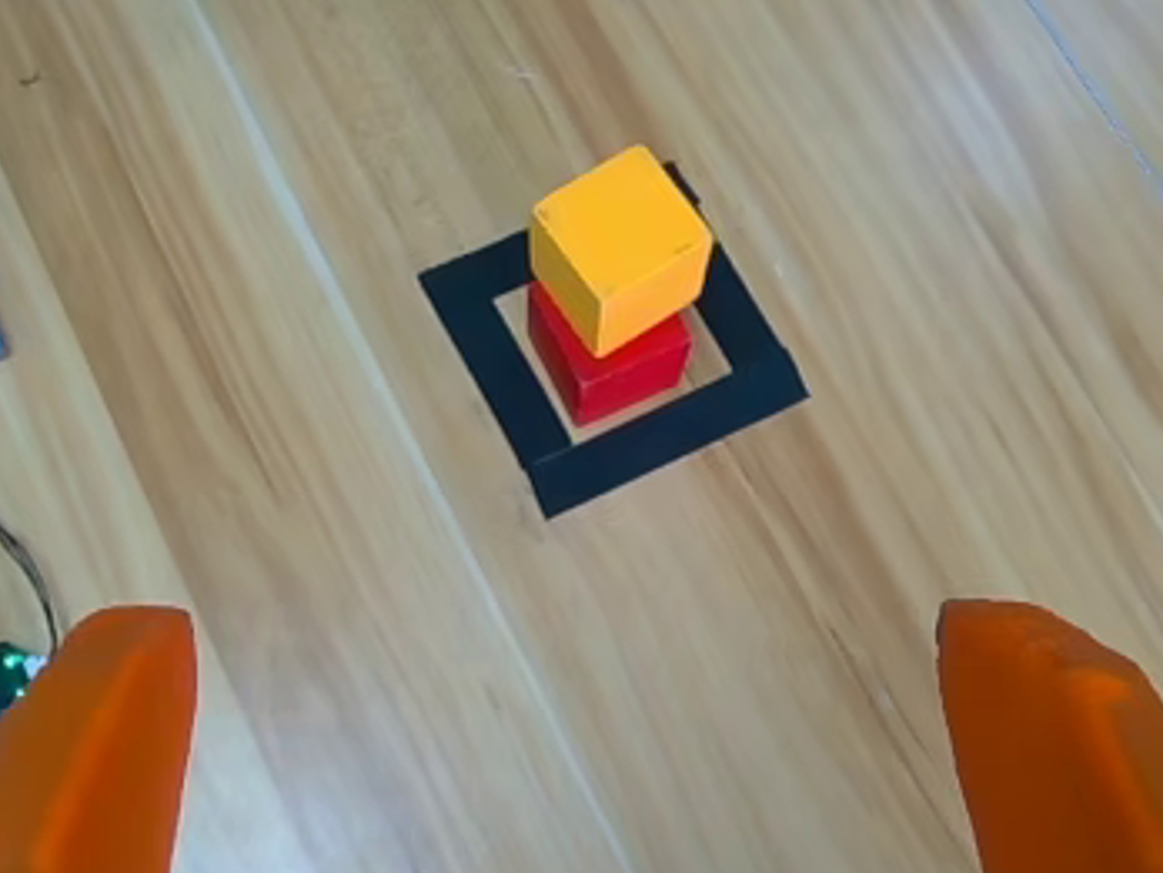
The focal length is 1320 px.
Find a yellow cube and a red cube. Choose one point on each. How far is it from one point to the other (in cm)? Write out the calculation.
Yellow cube: at (619, 245), depth: about 38.2 cm
Red cube: at (646, 366), depth: about 43.0 cm
Gap across the image: about 3.0 cm
Depth gap = 43.0 - 38.2 = 4.8 cm
Straight-line distance = sqrt(gap across the image^2 + depth gap^2) = sqrt(3.0^2 + 4.8^2) = 5.7 cm
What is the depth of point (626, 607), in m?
0.441
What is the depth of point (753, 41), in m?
0.491
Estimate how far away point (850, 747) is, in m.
0.430
